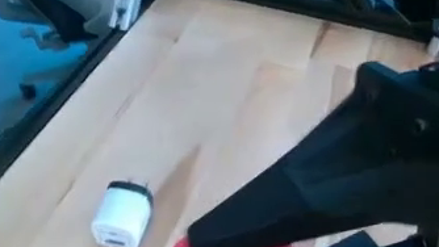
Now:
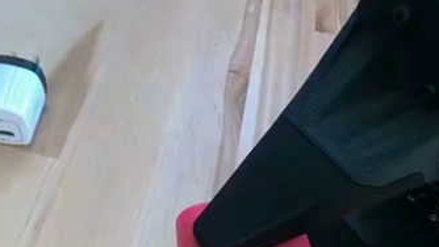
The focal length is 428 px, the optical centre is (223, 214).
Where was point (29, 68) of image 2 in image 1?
[140, 192]
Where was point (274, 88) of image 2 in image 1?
hidden
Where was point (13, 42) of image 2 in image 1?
[130, 164]
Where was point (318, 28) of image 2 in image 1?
hidden
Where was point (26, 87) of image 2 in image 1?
[137, 208]
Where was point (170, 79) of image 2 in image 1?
hidden
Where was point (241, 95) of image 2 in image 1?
hidden
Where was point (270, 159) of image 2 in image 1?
moved
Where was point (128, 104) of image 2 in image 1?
hidden
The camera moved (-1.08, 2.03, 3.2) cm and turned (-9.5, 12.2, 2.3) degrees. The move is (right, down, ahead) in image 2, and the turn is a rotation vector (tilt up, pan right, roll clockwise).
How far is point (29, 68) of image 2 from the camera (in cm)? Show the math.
Same point in image 1: (140, 192)
Lens distortion: small
Without the rotation = (140, 192) rotated by (9.5, -12.2, -2.3) degrees = (34, 121)
Parallax in y = 121 - 68 = 53 px
Pixels from centre = 121 - 214 = -93 px
Depth = (focal length × move down - pixels from centre × move ahead) / parallax = (428 × 2.03 - (-93) × 3.2) / 53 = (868.84 - (-297.6)) / 53 = 1166.44 / 53 = 22.0 cm
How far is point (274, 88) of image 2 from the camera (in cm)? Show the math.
Same point in image 1: hidden, so can't triangulate
Depth by eye ≈ 28.9 cm
